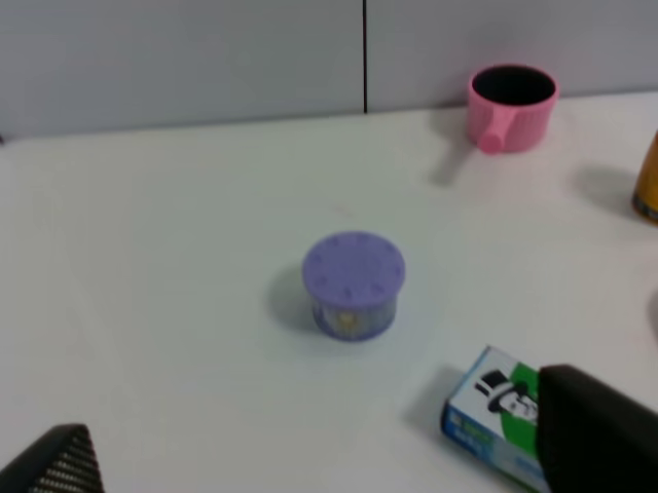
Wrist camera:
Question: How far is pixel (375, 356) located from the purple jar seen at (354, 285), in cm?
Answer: approx. 6.3 centimeters

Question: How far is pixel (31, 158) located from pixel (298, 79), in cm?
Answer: approx. 31.9 centimeters

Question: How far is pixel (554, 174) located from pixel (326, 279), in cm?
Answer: approx. 29.7 centimeters

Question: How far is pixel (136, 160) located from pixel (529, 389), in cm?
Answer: approx. 49.3 centimeters

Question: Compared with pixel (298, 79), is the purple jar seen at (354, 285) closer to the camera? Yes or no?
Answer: yes

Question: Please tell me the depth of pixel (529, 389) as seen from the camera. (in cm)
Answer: approx. 40.3 centimeters

